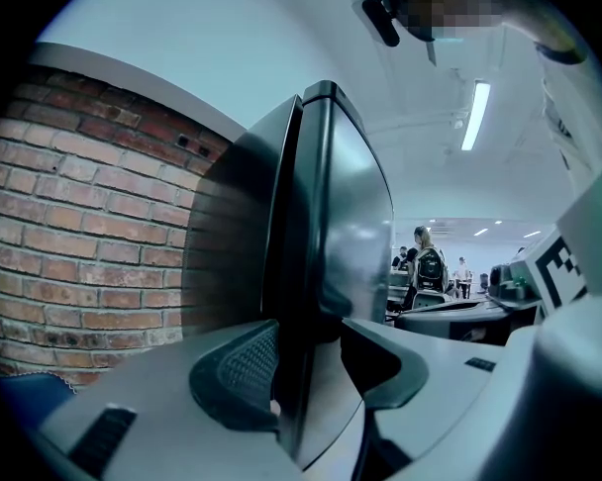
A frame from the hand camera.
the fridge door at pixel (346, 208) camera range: 4.2 in
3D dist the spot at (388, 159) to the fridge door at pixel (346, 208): 127.4 in
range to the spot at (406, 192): 105.4 in
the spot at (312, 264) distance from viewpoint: 3.5 in
